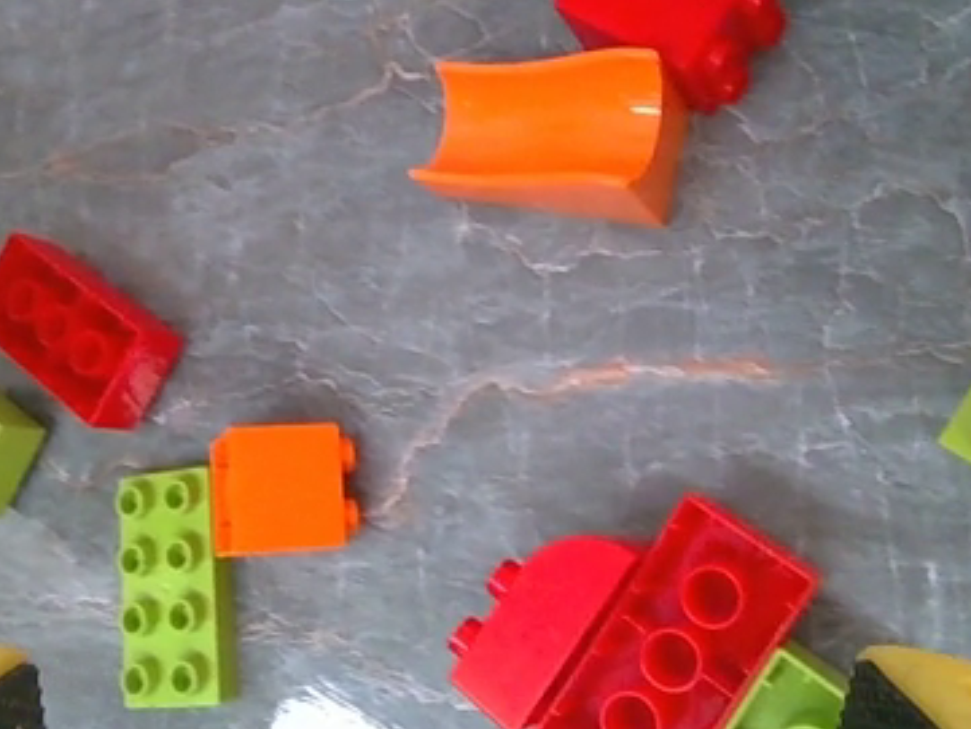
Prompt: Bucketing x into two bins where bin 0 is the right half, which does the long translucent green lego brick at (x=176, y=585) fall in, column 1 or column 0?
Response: Column 1

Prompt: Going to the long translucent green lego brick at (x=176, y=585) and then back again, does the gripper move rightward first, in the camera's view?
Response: No

